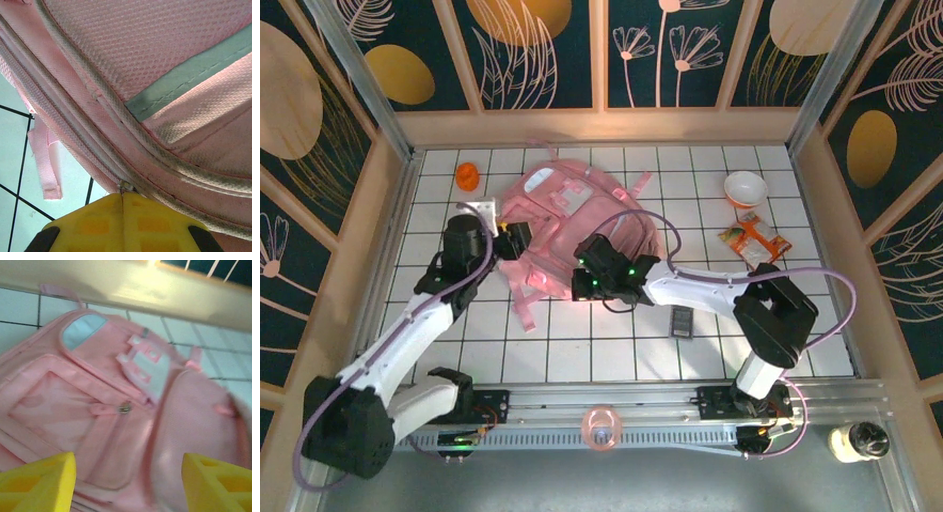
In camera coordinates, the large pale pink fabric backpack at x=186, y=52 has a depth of eight centimetres.
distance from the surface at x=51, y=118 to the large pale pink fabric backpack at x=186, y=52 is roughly seven centimetres
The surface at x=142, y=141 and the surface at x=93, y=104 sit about three centimetres from each other.
